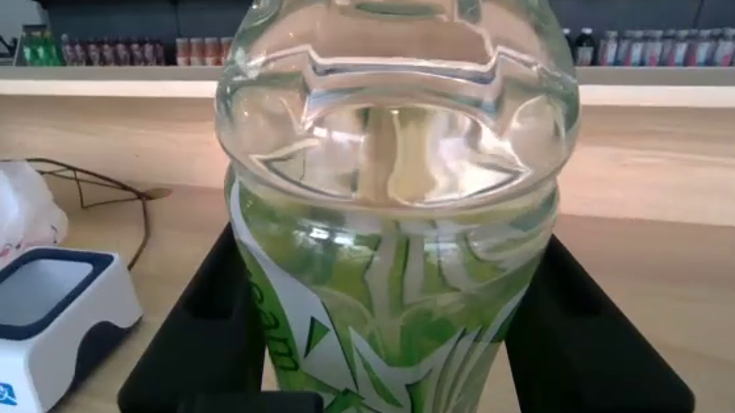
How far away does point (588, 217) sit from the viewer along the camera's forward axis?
0.521m

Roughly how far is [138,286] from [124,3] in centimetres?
194.4

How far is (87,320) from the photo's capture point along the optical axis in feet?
0.992

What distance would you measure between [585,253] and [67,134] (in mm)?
754

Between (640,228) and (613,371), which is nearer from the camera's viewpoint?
(613,371)

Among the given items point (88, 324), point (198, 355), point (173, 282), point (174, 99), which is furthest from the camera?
point (174, 99)

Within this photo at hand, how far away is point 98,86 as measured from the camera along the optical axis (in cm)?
48.5

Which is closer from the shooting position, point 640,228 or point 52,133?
point 640,228

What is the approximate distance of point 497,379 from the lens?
311 mm

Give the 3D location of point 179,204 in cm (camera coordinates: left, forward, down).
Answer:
(26.0, 58.7, -0.3)

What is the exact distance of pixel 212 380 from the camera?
0.217 feet

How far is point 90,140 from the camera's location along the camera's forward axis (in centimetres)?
66.0

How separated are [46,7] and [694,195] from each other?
246.1cm

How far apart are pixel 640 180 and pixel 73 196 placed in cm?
74.6

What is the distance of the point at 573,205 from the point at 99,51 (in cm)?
198.3

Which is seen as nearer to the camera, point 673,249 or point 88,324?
point 88,324

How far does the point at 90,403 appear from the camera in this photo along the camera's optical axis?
0.291 metres

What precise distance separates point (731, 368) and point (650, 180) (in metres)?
0.222

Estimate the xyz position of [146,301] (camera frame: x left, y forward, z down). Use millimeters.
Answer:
(207, 395, 89)

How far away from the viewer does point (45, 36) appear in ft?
5.645

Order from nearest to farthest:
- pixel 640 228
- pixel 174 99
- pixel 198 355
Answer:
pixel 198 355 → pixel 640 228 → pixel 174 99

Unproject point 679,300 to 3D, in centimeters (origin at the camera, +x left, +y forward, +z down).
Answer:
(-27.5, 39.2, 8.3)

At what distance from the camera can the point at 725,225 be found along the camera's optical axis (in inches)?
19.41
